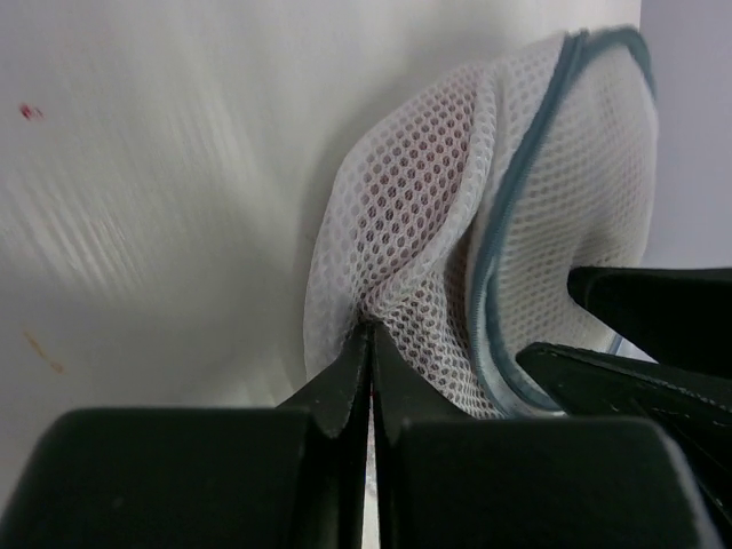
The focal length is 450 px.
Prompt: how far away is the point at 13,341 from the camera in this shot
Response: 83 mm

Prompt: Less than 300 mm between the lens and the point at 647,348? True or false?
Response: true

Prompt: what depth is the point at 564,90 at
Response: 146 mm

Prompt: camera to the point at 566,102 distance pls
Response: 148 mm

